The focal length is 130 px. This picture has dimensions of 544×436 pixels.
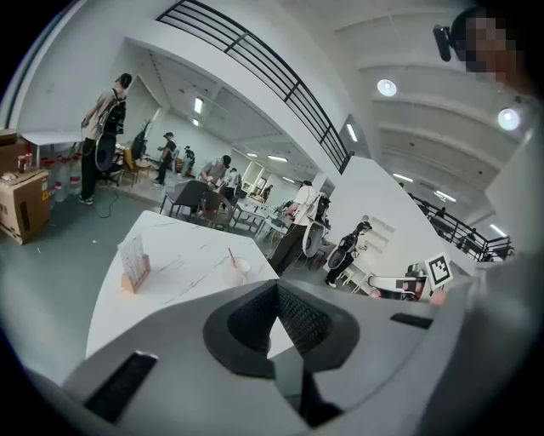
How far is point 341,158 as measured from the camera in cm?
409.3

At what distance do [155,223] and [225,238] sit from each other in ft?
1.278

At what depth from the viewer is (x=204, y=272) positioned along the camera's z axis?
434mm

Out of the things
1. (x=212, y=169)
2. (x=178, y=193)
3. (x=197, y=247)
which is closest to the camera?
(x=197, y=247)

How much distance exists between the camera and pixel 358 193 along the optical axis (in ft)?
11.685

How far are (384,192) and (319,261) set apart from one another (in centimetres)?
268.7

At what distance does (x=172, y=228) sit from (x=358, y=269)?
13.160 feet

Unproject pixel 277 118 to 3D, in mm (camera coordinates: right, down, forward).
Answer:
(72, -1925, 2149)

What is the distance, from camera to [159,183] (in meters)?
3.057

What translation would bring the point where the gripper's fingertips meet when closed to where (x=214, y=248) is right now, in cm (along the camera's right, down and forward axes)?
(-30.4, 10.1, 49.1)

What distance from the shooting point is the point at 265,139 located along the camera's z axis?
3.650 m

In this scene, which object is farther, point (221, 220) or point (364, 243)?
point (364, 243)

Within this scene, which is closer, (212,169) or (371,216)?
(212,169)

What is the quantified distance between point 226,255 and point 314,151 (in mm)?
3329

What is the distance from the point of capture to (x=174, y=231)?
0.526 m

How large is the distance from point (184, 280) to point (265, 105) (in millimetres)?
2753

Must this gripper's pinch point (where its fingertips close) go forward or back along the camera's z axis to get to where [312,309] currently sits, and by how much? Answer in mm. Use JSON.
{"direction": "back", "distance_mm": 49}

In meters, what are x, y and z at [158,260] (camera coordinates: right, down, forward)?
(-0.401, 0.149, 0.346)

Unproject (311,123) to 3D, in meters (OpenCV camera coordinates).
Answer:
(0.958, -2.381, 2.783)

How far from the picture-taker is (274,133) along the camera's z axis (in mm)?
3223

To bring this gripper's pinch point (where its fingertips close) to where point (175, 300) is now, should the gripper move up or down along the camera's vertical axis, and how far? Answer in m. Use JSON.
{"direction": "down", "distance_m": 0.181}

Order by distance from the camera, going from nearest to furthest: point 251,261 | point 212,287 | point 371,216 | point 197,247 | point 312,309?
1. point 312,309
2. point 212,287
3. point 197,247
4. point 251,261
5. point 371,216

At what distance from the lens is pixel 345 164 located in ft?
13.663

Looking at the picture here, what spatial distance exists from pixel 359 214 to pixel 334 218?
2.703ft

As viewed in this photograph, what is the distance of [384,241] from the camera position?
8.922 ft

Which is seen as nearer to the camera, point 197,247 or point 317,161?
point 197,247

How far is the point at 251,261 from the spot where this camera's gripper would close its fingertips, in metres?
0.611
